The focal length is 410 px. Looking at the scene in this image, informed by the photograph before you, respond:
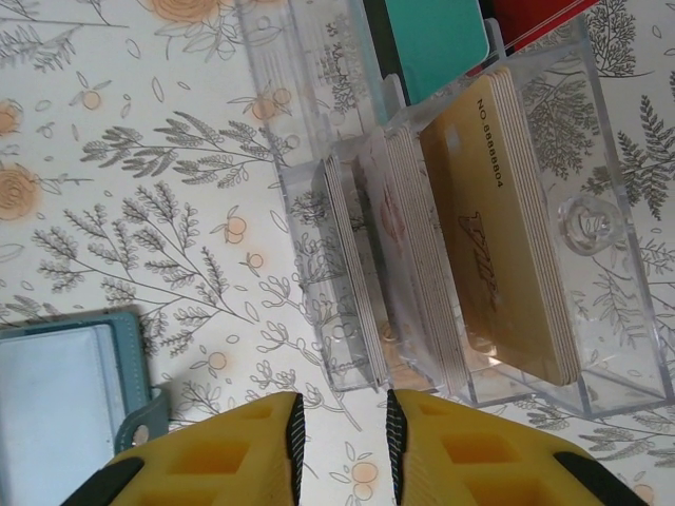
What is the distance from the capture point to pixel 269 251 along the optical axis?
0.208m

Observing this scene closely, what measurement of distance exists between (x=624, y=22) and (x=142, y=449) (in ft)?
0.863

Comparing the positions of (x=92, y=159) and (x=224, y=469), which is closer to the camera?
(x=224, y=469)

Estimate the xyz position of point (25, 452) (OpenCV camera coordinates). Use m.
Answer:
(-0.157, 0.100, 0.203)

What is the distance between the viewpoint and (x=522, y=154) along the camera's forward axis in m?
0.108

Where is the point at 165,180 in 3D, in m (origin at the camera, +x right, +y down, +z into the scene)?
(-0.089, -0.037, 0.209)

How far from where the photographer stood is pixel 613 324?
204 mm

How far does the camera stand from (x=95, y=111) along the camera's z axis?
0.209 meters

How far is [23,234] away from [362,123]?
0.184 meters

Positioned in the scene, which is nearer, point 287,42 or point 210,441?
point 210,441

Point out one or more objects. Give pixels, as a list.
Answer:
- clear rack [348,264]

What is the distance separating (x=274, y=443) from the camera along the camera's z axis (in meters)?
0.067

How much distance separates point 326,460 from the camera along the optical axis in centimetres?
20.9

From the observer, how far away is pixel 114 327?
0.205m

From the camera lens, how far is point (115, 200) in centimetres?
21.0

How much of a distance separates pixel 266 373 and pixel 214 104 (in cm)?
13.9

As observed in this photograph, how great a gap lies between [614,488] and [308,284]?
163 mm
